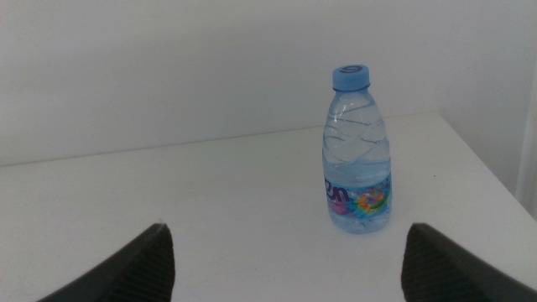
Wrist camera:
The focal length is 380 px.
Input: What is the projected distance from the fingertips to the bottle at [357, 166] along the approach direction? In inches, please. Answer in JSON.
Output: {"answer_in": 8.3}
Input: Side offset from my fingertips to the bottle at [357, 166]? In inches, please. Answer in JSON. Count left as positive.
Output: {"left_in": -2.8}
